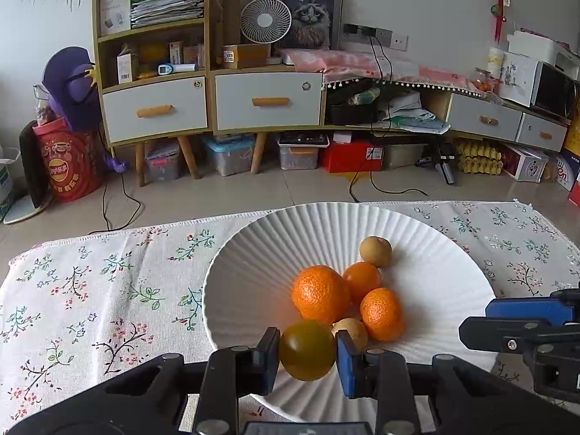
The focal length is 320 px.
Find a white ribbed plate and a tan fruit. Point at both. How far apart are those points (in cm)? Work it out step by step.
White ribbed plate: pixel (439, 286), depth ≈ 23.8 cm
Tan fruit: pixel (374, 249), depth ≈ 25.1 cm
Gap in the image plane ≈ 6.0 cm
Depth gap = 25.1 - 23.8 = 1.3 cm
Straight-line distance = sqrt(gap in the image plane^2 + depth gap^2) = sqrt(6.0^2 + 1.3^2) = 6.1 cm
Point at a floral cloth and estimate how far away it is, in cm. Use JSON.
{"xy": [79, 310], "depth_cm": 22.5}
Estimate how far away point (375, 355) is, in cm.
10.6
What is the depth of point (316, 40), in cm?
103.8
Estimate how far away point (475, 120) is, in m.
1.120
